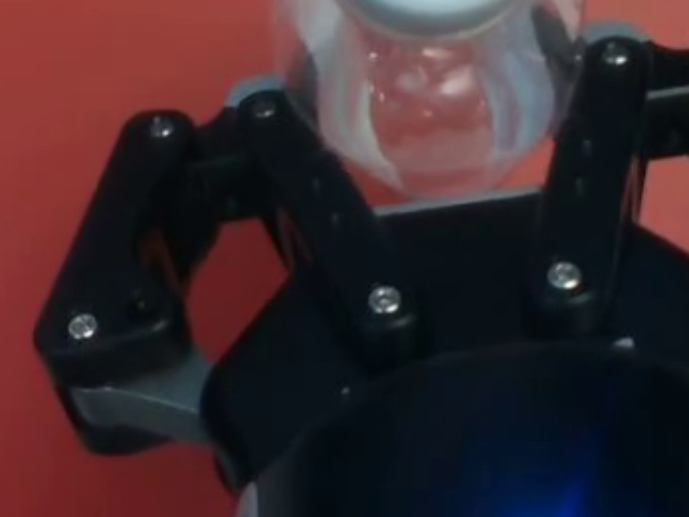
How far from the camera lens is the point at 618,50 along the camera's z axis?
17.2 cm

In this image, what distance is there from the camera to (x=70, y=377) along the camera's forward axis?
158 mm

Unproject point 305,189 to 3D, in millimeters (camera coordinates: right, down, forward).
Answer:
(-5, -9, 161)

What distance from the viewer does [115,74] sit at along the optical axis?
382mm

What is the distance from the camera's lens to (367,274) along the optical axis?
5.68 inches

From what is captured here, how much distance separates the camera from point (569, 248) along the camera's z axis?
14.0cm

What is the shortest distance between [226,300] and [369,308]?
24.8 cm

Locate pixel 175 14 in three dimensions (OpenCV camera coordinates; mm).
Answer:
(-54, -79, 382)

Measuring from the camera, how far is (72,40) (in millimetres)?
382

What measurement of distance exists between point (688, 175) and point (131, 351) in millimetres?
271

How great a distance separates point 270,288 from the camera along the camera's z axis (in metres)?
0.383

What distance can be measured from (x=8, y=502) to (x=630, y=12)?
251 mm

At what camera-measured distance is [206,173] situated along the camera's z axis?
187 mm

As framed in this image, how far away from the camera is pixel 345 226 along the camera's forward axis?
15.3 centimetres

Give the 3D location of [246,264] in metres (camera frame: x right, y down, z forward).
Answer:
(-0.031, 0.002, 0.384)

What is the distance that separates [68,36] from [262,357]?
261 mm
